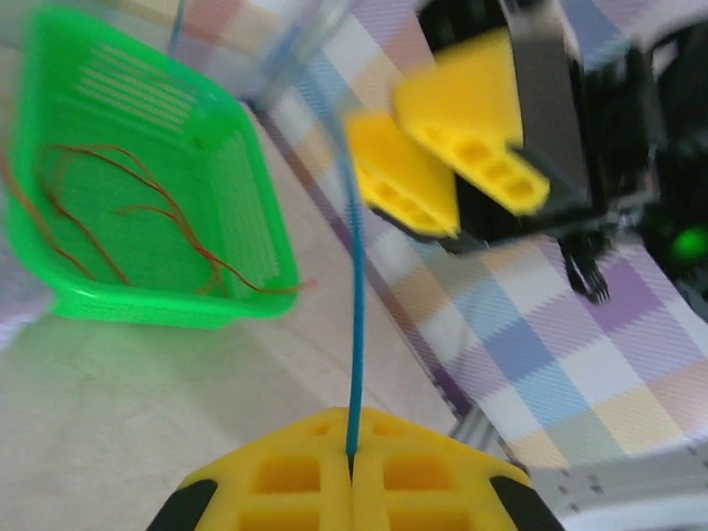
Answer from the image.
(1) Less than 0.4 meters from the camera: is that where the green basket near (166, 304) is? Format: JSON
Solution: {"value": true}
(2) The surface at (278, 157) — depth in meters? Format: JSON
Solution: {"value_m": 0.807}
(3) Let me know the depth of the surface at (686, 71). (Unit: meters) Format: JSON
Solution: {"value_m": 0.195}
